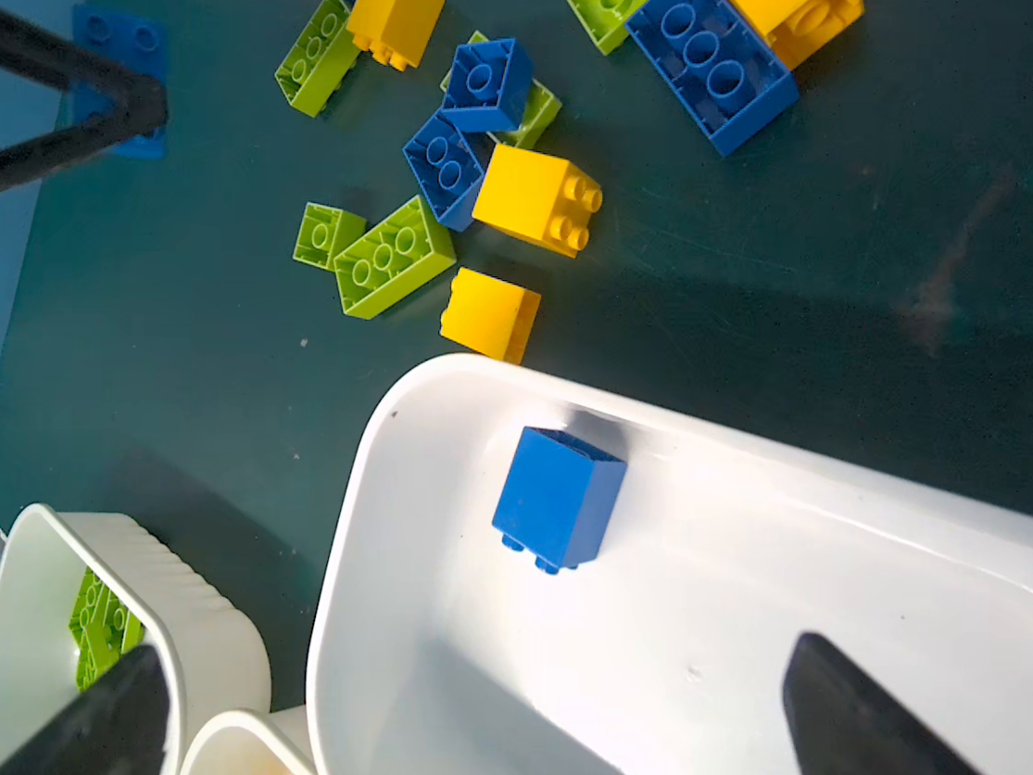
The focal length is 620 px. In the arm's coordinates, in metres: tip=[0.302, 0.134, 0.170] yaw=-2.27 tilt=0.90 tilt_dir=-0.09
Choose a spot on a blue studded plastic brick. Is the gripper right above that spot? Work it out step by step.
Blue studded plastic brick: at (732, 86)
Going straight down, the gripper lands at: (720, 564)
Offset right in the image ≈ 0.022 m
Offset up in the image ≈ 0.160 m
Image right, in the arm's axes = (cos(yaw), sin(yaw)) = (cos(-2.27), sin(-2.27)) = (-0.644, -0.765)
Image up, in the arm's axes = (-sin(yaw), cos(yaw)) = (0.765, -0.644)
Move = offset right × image right + offset up × image up = 0.022 × (-0.644, -0.765) + 0.160 × (0.765, -0.644) = (0.108, -0.120) m
Target = tip + move = (0.302, 0.134) + (0.108, -0.120) = (0.410, 0.014) m
Distance to move = √(0.108² + (-0.120)²) = 0.161 m
Lined up (within 0.02 m)? 0.161 ≥ 0.02, so no
